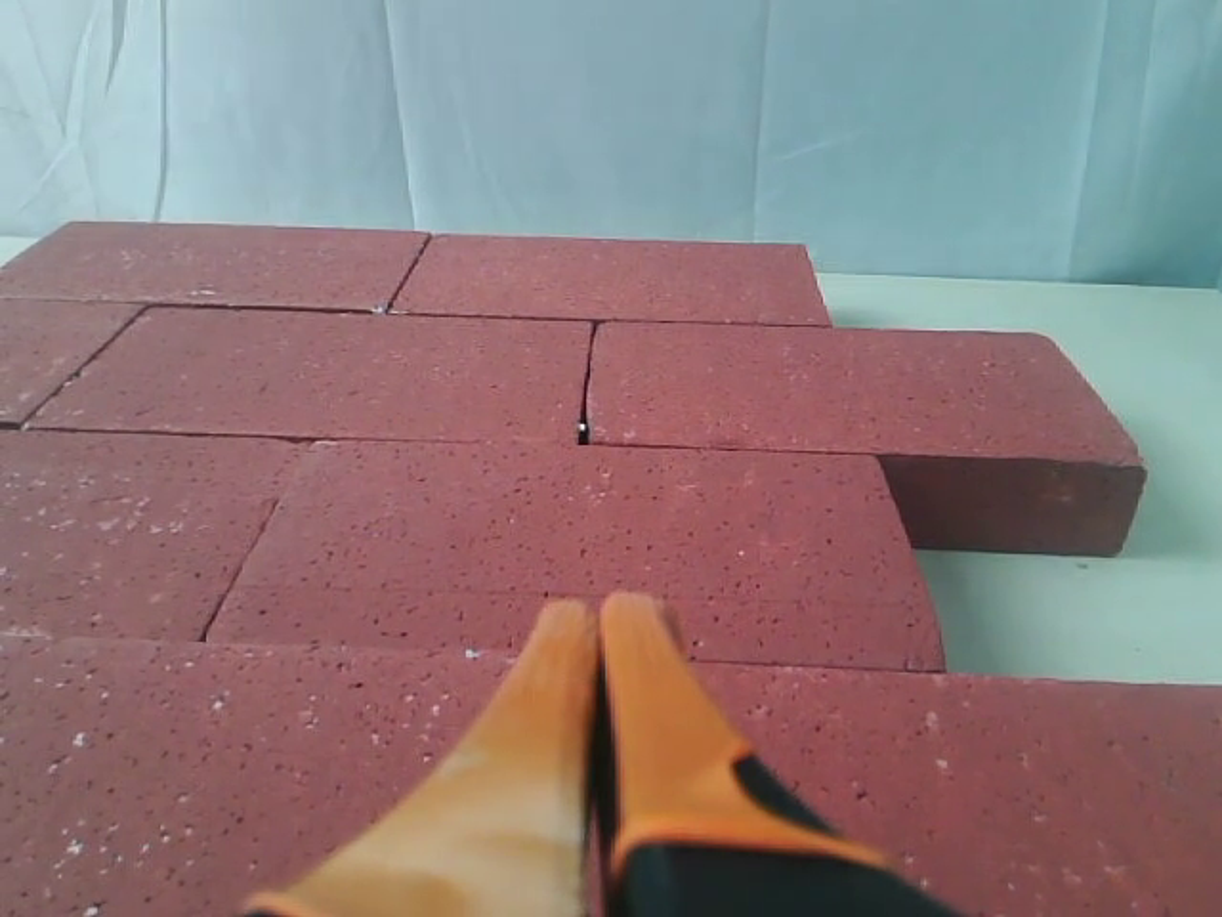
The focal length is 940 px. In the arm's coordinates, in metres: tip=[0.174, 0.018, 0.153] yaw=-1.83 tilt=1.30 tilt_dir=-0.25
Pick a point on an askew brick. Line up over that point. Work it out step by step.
Askew brick: at (422, 545)
Where the gripper would land: below the picture
Error right in the picture ≈ -0.067 m
Error up in the picture ≈ 0.172 m
Picture right, in the arm's axes = (cos(yaw), sin(yaw)) = (cos(-1.83), sin(-1.83)) = (-0.256, -0.967)
Picture up, in the arm's axes = (-sin(yaw), cos(yaw)) = (0.967, -0.256)
Move = error right · picture right + error up · picture up = -0.067 · (-0.256, -0.967) + 0.172 · (0.967, -0.256) = (0.183, 0.021) m
Target = tip + move = (0.174, 0.018) + (0.183, 0.021) = (0.357, 0.039) m
Distance to move = √(0.183² + 0.021²) = 0.184 m
Already lined up (within 0.02 m)? 0.184 ≥ 0.02, so no
